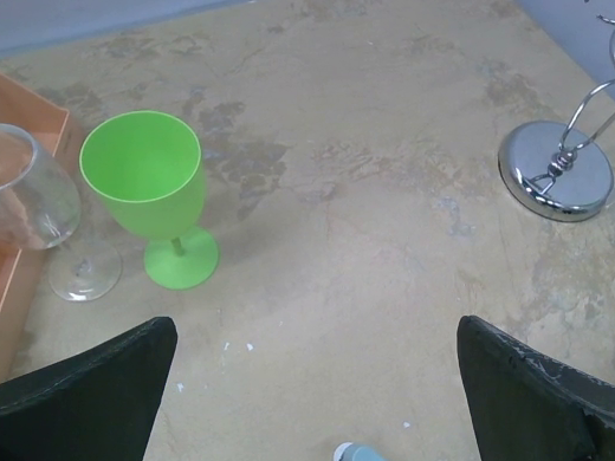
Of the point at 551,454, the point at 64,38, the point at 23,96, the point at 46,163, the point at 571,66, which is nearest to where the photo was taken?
the point at 551,454

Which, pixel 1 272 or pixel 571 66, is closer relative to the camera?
pixel 1 272

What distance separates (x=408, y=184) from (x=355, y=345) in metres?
0.209

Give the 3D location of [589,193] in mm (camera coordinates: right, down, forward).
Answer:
(347, -46, 541)

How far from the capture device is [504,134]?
0.601 m

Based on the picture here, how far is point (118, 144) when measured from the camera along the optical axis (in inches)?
14.46

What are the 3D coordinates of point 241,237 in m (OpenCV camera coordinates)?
(-0.070, 0.007, 0.500)

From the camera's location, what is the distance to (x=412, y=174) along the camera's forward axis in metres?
0.557

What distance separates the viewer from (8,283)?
1.363ft

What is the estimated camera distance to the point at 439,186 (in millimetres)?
551

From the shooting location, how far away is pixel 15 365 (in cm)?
41.8

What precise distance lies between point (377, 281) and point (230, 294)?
15.4 centimetres

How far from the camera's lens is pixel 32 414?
8.1cm

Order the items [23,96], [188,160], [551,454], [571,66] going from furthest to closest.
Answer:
1. [571,66]
2. [23,96]
3. [188,160]
4. [551,454]

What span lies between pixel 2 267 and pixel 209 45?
37.6 cm

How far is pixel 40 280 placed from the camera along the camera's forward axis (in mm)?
461

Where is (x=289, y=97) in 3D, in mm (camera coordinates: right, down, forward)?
(-23, -171, 603)

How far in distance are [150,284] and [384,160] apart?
303mm

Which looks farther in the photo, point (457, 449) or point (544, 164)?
point (544, 164)

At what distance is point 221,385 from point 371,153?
321 mm

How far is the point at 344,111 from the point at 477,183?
0.192 meters

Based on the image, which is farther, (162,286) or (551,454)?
(162,286)

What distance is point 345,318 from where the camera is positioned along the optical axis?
0.462 meters
